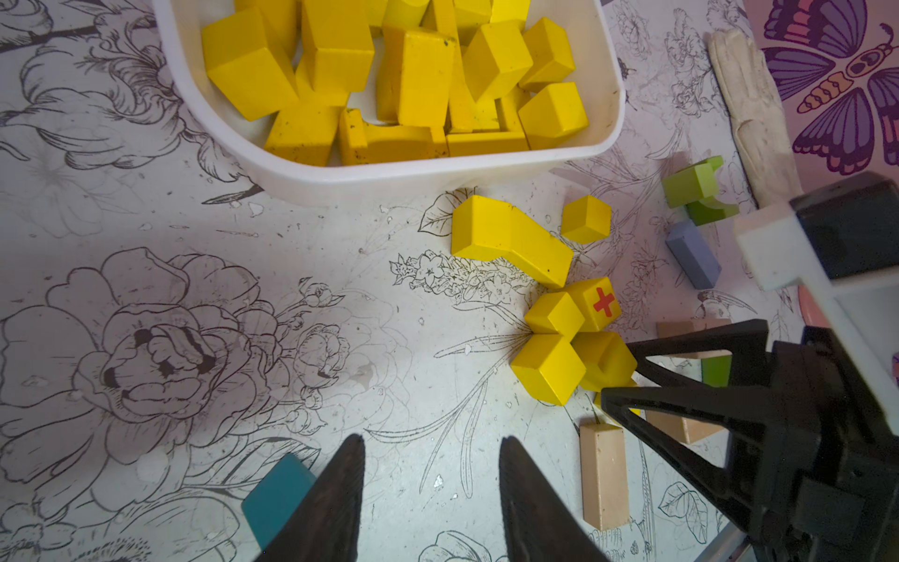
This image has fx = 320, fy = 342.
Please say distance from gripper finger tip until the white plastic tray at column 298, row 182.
The white plastic tray at column 298, row 182 is 10.2 centimetres away.

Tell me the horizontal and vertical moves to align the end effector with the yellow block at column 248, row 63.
Go 8.3 centimetres to the left and 10.4 centimetres up.

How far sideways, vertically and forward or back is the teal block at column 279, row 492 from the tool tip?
7.3 centimetres to the left, 6.5 centimetres down and 2.8 centimetres forward.

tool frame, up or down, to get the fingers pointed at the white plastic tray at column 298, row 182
In the end effector's frame, the vertical direction toward the white plastic tray at column 298, row 182 is up.

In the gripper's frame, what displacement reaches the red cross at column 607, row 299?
In the end effector's own frame, reaching the red cross at column 607, row 299 takes a move of 12.4 centimetres to the right, 2.8 centimetres down and 13.2 centimetres forward.

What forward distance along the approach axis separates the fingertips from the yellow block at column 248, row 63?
Close to 10.4 centimetres.

